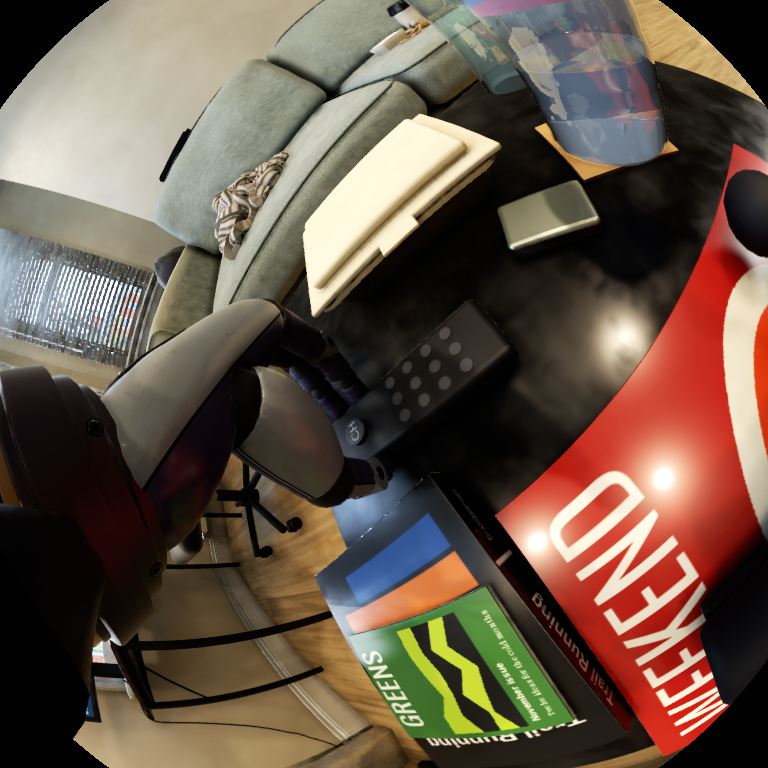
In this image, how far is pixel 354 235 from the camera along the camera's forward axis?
17.5 cm

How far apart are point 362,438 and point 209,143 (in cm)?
133.3

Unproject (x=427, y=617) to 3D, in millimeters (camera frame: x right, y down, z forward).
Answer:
(23, 122, 112)

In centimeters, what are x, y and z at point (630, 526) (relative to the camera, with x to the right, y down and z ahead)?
(10.5, 6.1, 7.8)

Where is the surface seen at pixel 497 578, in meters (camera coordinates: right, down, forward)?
(0.051, 0.087, 0.100)

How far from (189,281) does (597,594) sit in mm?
1257

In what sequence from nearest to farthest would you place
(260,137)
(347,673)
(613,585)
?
(613,585)
(347,673)
(260,137)

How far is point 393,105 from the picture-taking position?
43.0cm

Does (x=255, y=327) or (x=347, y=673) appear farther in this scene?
(x=347, y=673)

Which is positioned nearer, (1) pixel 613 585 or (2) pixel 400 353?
(1) pixel 613 585

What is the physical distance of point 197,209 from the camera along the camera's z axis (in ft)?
2.871

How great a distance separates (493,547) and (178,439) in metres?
0.133

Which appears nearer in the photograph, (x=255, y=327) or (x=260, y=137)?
(x=255, y=327)

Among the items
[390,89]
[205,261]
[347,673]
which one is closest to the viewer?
[390,89]

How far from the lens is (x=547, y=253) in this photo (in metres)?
0.135

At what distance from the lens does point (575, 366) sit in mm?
118

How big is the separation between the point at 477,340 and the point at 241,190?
874 millimetres

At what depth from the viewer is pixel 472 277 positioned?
0.558ft

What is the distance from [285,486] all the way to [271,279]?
71.7cm

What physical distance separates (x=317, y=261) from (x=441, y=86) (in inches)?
27.01

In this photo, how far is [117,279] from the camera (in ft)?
4.801

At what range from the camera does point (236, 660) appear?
2.325 feet

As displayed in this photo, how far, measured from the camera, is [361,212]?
6.94 inches
